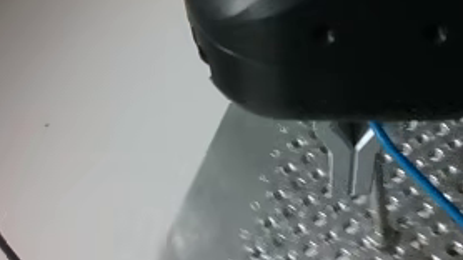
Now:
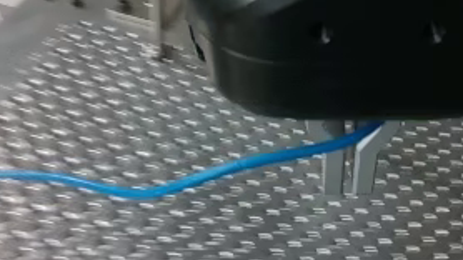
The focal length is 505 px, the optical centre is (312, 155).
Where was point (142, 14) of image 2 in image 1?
out of view
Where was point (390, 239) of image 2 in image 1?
out of view
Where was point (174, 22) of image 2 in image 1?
out of view
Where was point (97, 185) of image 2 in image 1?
hidden
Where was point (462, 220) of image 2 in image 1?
out of view
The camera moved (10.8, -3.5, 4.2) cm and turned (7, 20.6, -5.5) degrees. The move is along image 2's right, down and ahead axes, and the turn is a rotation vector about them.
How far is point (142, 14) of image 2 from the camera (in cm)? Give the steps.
In image 1: out of view, so can't triangulate
Depth by eye ≈ 45.0 cm
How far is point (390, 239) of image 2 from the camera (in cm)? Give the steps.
In image 1: out of view, so can't triangulate
Depth by eye ≈ 34.8 cm
